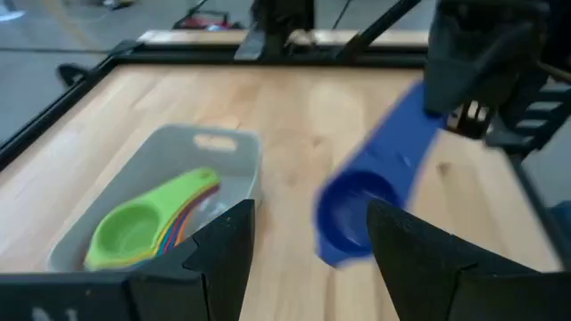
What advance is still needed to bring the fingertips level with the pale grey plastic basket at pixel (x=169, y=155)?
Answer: about 24.7 cm
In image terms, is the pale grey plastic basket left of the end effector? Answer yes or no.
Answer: yes
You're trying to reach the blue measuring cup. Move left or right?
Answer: right
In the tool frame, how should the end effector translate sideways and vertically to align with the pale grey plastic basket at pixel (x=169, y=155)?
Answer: left by 15.9 cm, then down by 5.9 cm
